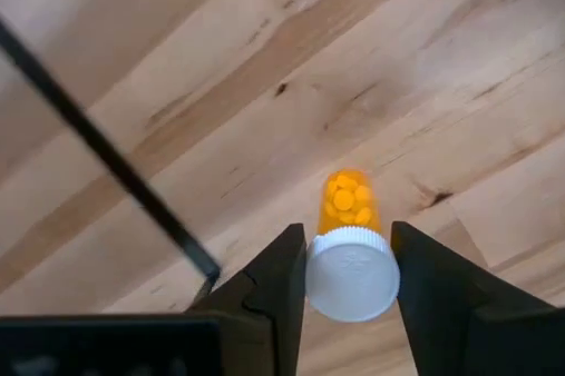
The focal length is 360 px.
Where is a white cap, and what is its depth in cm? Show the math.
Pixel: (352, 269)
Endpoints: (352, 226), (352, 322)
Size in the image = 322 - 226 = 96 px
Actual size ~ 2.7 cm
Distance from the camera = focal length * actual size / size in the image = 360 * 2.7 / 96 = 10.1 cm
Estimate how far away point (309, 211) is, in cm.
18.3
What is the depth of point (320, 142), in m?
0.171
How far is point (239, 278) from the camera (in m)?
0.070
